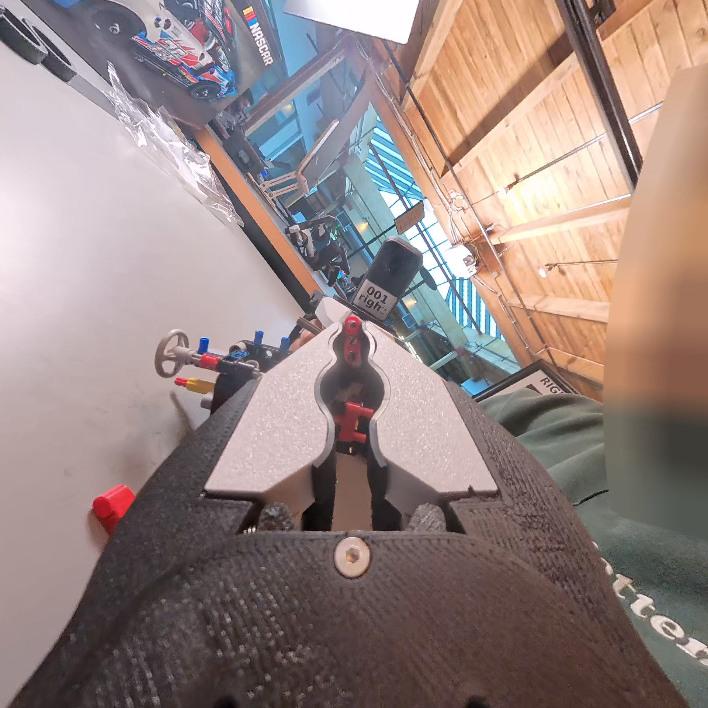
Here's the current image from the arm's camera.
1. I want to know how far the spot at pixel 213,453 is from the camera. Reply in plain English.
From the lens, the spot at pixel 213,453 is about 72 mm away.
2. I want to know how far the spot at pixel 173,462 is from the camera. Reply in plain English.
From the lens, the spot at pixel 173,462 is about 70 mm away.
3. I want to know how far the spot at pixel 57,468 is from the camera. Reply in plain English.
From the lens, the spot at pixel 57,468 is about 99 mm away.
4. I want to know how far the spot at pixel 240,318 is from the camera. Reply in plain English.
From the lens, the spot at pixel 240,318 is about 329 mm away.
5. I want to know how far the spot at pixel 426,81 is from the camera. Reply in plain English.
From the lens, the spot at pixel 426,81 is about 4199 mm away.
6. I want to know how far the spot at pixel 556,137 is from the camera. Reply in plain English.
From the lens, the spot at pixel 556,137 is about 3112 mm away.
